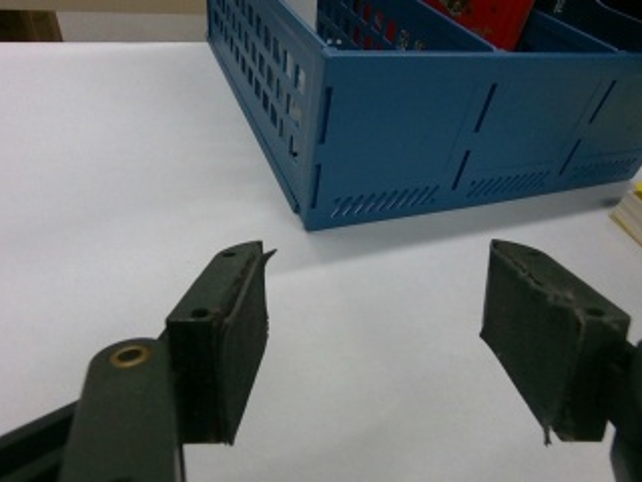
Need depth of the surface at 211,131 from the camera. I need it in metres. Round it. Just the number.
0.28
Can you tell how far the surface at 115,386 is from the camera? I need it in metres. Round it. Just the number.
0.06
Do you think the surface at 640,324 or the surface at 315,352 is closer to the camera?
surface at 315,352
Is the surface at 358,175 nearer to the camera than the surface at 426,404, or the other way round?
surface at 426,404
